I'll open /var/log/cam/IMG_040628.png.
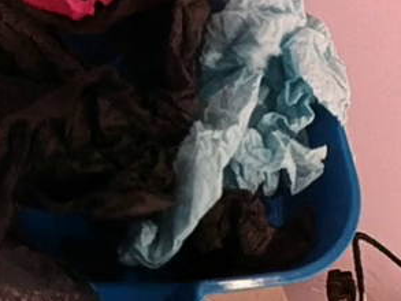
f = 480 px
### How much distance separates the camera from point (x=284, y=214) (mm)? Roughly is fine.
about 125 millimeters

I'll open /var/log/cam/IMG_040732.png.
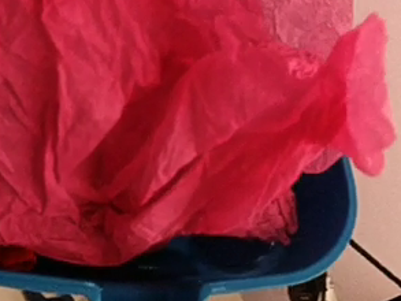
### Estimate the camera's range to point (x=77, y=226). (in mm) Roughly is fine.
about 82 millimeters

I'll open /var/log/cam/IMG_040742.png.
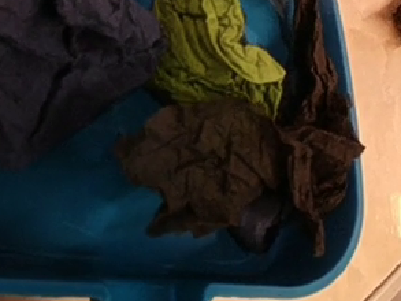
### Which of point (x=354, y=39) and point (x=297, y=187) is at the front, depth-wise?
point (x=297, y=187)

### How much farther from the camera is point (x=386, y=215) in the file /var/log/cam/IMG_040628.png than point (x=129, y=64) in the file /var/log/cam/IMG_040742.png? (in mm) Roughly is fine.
744 millimeters

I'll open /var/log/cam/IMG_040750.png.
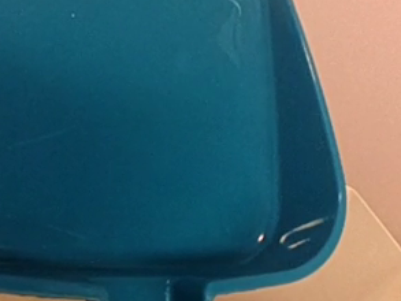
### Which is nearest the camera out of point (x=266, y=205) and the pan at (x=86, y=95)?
the pan at (x=86, y=95)

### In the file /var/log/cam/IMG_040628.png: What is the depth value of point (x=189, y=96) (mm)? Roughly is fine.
about 93 millimeters

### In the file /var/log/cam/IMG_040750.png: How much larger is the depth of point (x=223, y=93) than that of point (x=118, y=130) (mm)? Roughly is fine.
about 22 millimeters

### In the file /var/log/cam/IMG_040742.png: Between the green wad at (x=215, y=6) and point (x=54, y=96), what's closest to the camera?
point (x=54, y=96)

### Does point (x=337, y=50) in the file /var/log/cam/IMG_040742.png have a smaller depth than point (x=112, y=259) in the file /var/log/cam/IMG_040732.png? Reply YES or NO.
NO

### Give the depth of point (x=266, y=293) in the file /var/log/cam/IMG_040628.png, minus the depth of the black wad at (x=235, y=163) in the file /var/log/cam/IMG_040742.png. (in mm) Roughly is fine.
711 millimeters

